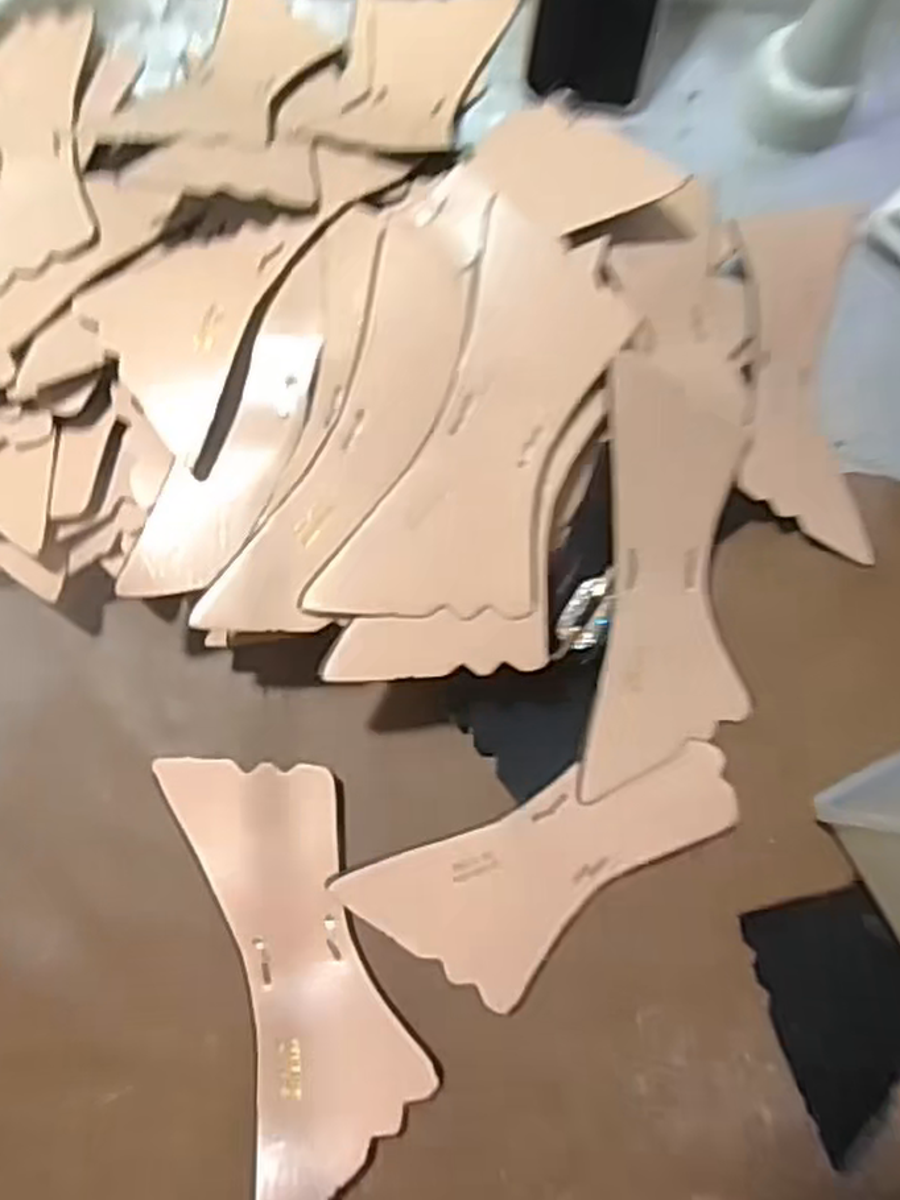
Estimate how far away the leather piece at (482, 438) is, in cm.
44.9
